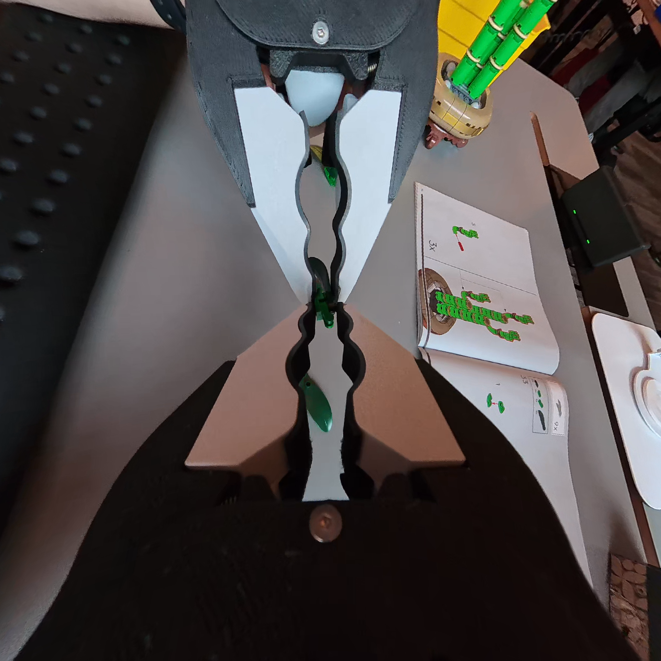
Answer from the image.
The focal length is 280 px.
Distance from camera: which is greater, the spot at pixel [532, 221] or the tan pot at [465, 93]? The spot at pixel [532, 221].
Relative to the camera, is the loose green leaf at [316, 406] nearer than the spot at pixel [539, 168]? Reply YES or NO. YES.
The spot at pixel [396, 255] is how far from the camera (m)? 0.27 m.
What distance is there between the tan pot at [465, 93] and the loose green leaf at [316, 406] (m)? 0.37 m.
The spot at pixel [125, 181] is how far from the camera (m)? 0.18 m.
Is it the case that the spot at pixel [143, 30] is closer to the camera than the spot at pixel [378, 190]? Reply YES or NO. NO.
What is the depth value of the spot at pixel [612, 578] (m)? 0.25 m.
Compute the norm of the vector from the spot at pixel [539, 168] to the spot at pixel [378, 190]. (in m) 0.48 m.
